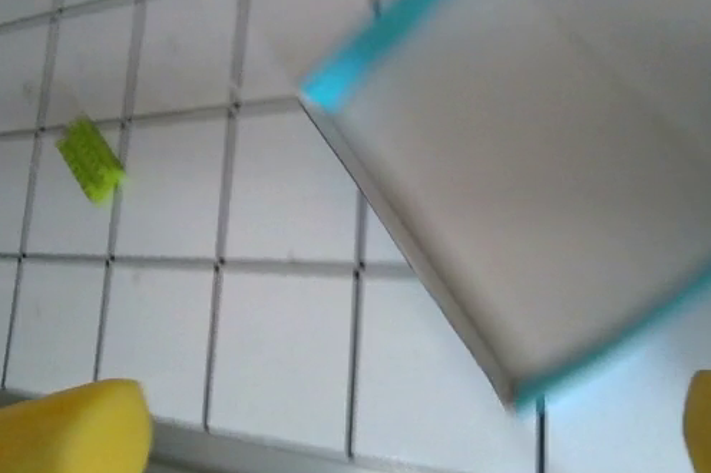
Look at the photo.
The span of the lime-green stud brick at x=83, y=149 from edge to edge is 33 millimetres.
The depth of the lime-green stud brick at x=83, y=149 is 411 millimetres.
